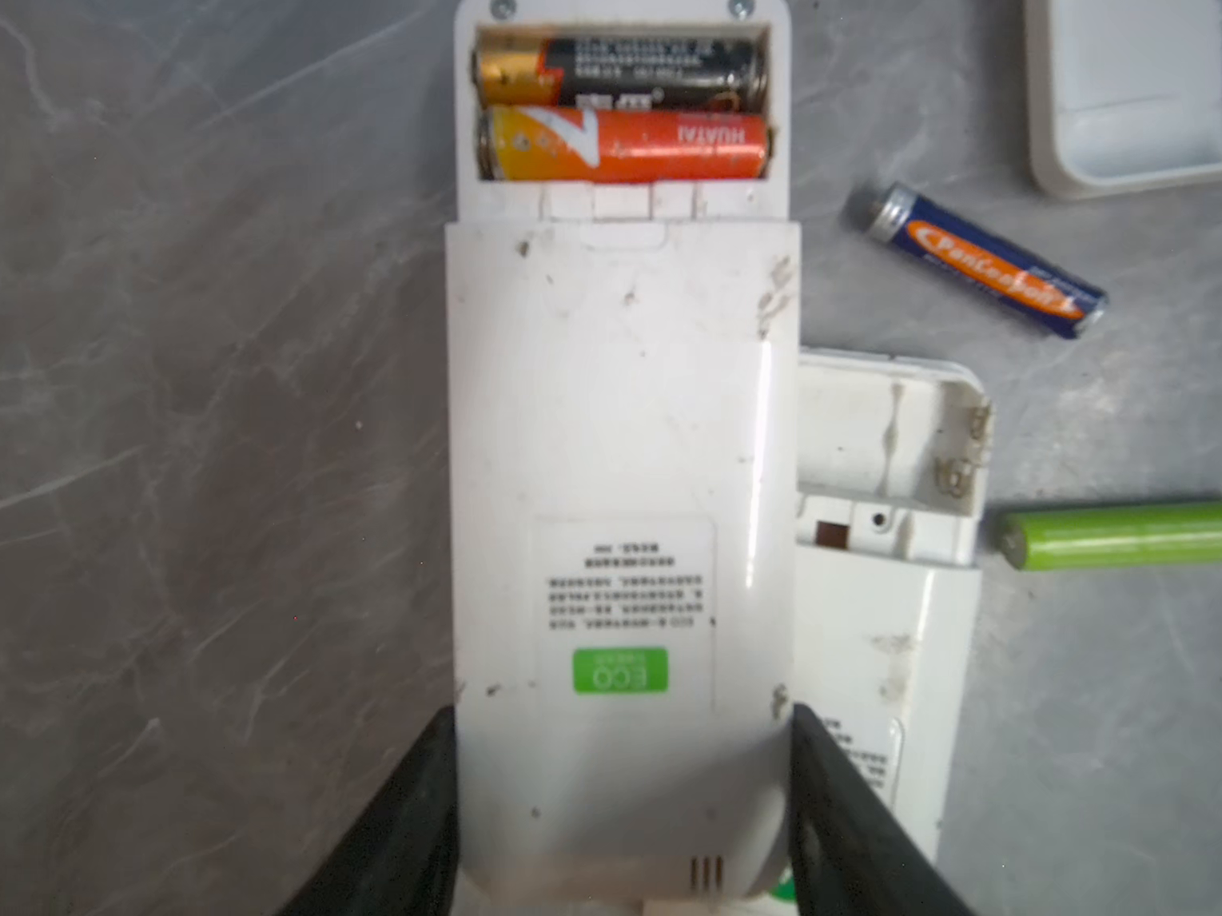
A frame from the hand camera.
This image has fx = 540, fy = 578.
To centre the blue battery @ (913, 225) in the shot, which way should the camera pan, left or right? right
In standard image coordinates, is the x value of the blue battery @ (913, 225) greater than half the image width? yes
